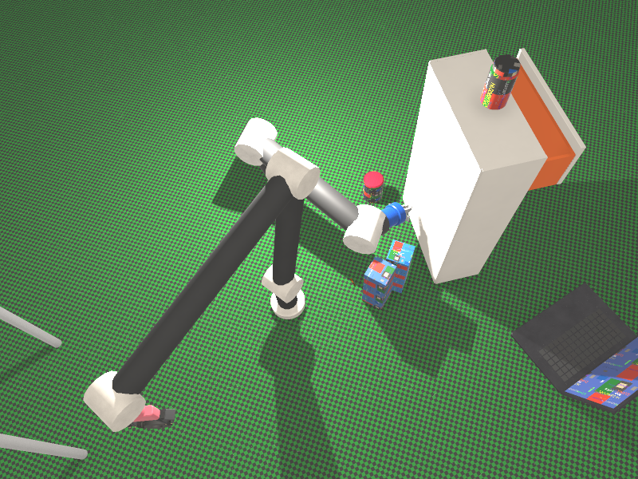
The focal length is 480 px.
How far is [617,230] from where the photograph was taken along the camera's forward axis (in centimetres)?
172.8

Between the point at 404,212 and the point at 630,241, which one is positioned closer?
the point at 404,212

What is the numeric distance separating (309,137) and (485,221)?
0.912m

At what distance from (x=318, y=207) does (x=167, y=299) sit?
2.053ft

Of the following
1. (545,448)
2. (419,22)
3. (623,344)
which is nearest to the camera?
(545,448)

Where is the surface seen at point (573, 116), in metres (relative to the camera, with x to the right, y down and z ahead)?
(1.038, -0.503, 1.981)

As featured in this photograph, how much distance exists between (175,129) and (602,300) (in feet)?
5.691

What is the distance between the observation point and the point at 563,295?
1.624 meters

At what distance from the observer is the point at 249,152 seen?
1586mm

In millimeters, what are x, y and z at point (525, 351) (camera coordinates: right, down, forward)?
(653, 355, 1536)

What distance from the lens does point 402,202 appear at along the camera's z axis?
1.825 metres

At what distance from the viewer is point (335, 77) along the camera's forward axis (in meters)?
2.145

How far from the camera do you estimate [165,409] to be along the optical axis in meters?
1.233

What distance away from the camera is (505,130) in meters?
1.143

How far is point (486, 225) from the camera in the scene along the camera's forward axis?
52.91 inches

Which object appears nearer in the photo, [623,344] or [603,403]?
[603,403]

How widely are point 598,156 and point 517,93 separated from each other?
30.64 inches
